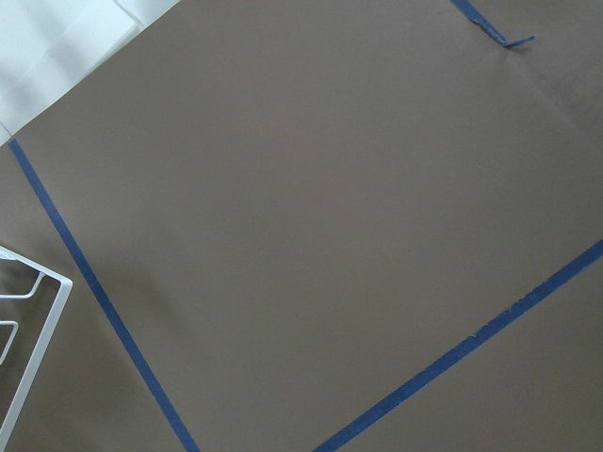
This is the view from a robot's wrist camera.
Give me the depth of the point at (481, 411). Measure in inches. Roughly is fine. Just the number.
13
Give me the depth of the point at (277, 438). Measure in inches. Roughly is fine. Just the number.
14
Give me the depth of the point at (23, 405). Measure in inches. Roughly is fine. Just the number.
15
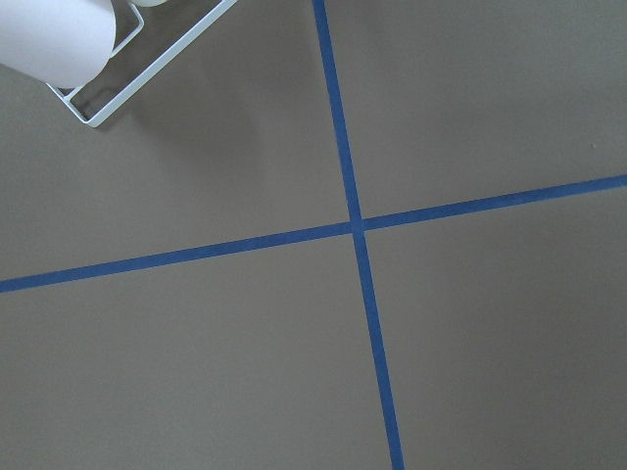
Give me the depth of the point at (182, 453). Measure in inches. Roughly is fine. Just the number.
15
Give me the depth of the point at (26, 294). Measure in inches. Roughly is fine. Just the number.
15
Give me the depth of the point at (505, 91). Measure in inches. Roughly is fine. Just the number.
15
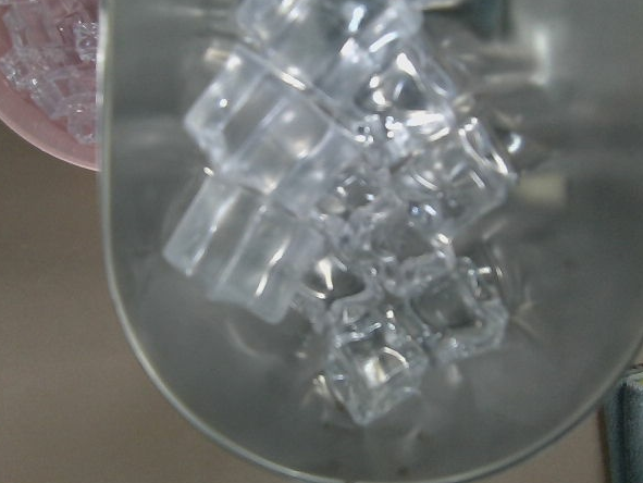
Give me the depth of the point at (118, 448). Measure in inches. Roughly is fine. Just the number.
14
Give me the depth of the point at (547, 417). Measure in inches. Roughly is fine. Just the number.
6
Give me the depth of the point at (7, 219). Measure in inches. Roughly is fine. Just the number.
14
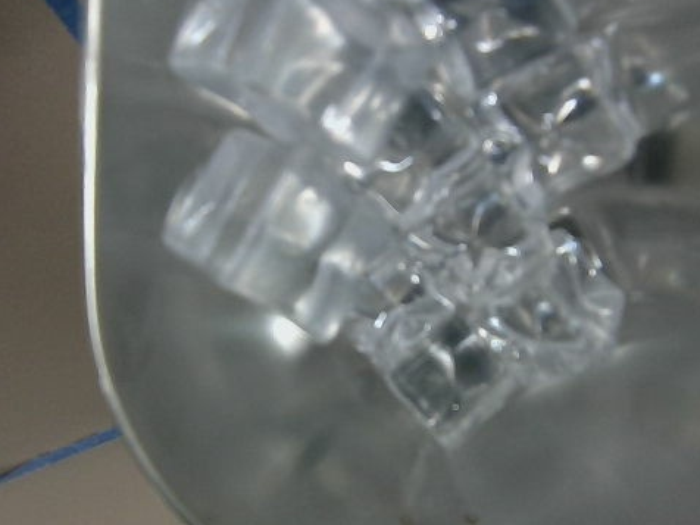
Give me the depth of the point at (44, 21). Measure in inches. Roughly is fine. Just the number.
9
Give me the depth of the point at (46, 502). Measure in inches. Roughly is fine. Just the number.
17
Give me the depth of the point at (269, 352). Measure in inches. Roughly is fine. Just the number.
7
